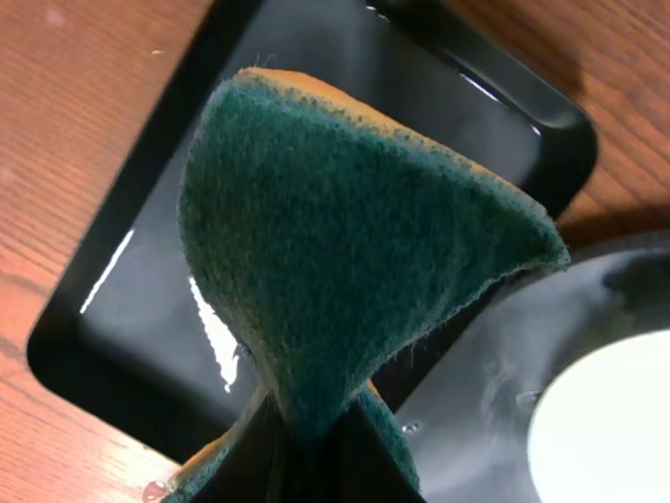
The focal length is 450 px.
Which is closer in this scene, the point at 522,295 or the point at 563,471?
the point at 522,295

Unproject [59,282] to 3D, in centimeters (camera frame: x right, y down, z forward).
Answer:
(-14.1, 1.6, 22.3)

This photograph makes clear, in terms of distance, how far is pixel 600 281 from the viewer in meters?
0.268

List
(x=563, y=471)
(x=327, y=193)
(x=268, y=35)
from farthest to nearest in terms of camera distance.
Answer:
(x=563, y=471)
(x=268, y=35)
(x=327, y=193)

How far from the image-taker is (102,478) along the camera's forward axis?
301 mm

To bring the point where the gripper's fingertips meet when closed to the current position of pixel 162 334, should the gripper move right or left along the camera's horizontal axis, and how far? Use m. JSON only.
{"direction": "left", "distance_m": 0.100}

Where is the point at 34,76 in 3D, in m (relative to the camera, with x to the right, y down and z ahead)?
(-0.164, -0.095, 0.235)

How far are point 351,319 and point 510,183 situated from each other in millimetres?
213

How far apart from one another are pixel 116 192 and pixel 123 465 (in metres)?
0.196

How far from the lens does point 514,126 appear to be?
0.819 ft

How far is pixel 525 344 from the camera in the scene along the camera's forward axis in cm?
27.8

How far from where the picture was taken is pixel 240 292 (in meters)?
0.073

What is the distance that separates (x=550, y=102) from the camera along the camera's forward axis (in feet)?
0.724

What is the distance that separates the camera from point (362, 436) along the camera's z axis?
0.071 metres

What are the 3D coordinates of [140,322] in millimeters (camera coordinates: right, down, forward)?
(-119, 43, 270)

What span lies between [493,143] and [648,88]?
0.086 meters

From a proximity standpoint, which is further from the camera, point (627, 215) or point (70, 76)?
point (627, 215)

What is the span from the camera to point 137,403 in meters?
0.268

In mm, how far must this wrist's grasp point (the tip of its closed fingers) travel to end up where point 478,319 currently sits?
197

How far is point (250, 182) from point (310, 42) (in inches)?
7.65

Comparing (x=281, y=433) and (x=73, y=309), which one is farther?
(x=73, y=309)

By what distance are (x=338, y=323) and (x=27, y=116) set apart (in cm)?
25.4

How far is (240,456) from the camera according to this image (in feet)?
0.211

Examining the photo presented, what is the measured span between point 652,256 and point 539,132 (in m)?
0.097

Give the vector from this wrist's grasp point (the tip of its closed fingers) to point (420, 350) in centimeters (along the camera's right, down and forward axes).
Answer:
(5.5, 2.2, 16.5)

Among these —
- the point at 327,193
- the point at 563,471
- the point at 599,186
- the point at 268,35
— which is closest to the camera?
the point at 327,193

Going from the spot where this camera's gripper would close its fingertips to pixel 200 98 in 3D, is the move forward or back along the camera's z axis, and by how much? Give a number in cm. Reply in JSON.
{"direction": "forward", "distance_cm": 14.2}
